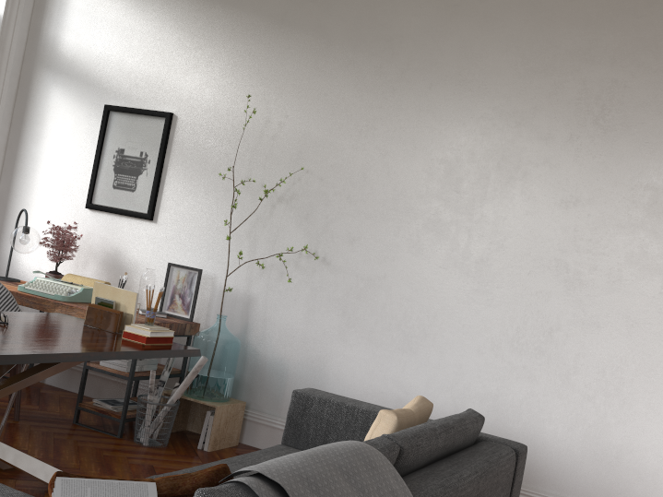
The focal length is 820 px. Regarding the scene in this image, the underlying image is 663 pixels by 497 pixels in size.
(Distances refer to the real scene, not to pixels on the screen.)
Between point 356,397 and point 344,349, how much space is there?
33cm

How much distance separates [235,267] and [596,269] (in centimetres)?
248

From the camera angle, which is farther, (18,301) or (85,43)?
(85,43)

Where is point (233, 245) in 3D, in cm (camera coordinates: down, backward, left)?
(-2, -585, 69)

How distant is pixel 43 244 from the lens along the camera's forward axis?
6143 mm

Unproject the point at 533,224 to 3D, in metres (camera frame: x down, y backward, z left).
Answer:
(-0.15, -4.92, -1.23)

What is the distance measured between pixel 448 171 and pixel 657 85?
135cm

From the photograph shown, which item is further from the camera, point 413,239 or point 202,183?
point 202,183

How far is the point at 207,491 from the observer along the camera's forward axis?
6.14 feet

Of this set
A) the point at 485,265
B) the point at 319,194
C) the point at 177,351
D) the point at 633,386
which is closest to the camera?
the point at 177,351

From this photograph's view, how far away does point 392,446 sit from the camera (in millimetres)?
2768

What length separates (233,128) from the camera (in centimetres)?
594

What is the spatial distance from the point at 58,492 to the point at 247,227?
402 centimetres

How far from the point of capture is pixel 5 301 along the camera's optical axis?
200 inches

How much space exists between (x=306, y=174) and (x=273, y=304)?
922 millimetres

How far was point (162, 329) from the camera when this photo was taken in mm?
4352

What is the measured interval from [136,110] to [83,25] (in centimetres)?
95

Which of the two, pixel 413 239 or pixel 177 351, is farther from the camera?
pixel 413 239

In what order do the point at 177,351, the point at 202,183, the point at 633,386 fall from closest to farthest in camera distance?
the point at 177,351 → the point at 633,386 → the point at 202,183

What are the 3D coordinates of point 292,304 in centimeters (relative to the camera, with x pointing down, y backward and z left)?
(38, -559, 26)

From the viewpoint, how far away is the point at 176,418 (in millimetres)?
5604

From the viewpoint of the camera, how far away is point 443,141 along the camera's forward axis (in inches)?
206

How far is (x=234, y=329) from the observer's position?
578 cm
